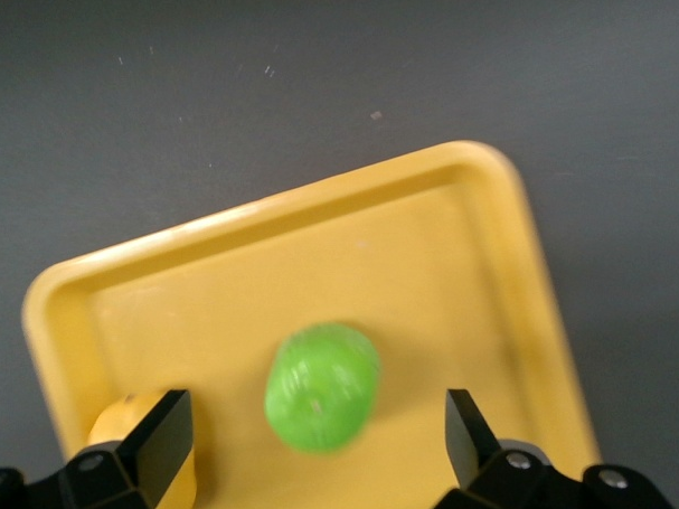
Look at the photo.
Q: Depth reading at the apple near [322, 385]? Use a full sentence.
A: Looking through the camera, the apple near [322, 385] is about 23.7 centimeters away.
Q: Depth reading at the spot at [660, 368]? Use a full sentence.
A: Looking through the camera, the spot at [660, 368] is about 30.4 centimeters away.
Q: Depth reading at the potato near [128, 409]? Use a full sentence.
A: Looking through the camera, the potato near [128, 409] is about 27.8 centimeters away.
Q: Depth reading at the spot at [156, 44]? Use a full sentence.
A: Looking through the camera, the spot at [156, 44] is about 30.6 centimeters away.
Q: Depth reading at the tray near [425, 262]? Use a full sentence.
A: Looking through the camera, the tray near [425, 262] is about 30.3 centimeters away.
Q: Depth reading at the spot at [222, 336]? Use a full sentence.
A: Looking through the camera, the spot at [222, 336] is about 31.2 centimeters away.
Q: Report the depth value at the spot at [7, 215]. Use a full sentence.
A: Measured from the camera, the spot at [7, 215] is 31.5 centimeters away.
